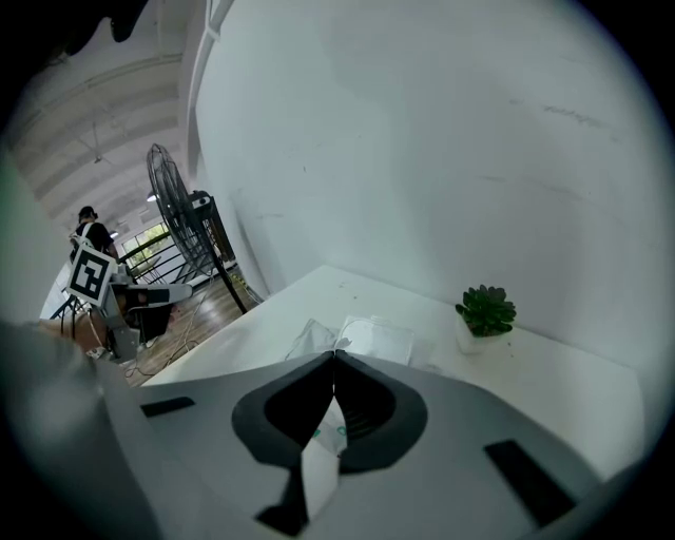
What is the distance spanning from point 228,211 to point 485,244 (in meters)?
1.373

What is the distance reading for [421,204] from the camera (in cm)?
20.8

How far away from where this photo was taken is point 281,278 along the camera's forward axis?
76.0 cm

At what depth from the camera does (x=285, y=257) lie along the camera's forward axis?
61.5 cm

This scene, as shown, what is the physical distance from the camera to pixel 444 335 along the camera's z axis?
195mm

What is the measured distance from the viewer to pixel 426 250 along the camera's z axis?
0.235 meters

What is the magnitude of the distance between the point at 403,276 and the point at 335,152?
0.268 m

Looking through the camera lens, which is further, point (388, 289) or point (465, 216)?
point (388, 289)

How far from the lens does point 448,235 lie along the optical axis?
20.1 cm

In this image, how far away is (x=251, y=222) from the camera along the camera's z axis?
2.362ft

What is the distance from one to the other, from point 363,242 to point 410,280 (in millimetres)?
119

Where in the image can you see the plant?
(485, 309)

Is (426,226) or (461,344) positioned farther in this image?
(426,226)

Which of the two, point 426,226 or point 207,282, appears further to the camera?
point 207,282

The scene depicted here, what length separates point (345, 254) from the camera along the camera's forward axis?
1.218 feet

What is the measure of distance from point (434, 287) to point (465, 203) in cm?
14.5

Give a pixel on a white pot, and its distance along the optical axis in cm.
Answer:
(471, 335), 14.2 cm

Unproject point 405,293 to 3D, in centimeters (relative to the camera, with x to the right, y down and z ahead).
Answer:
(12.7, 3.7, 28.5)

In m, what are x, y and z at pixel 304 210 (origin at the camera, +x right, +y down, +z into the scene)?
(-0.090, -0.169, 0.400)
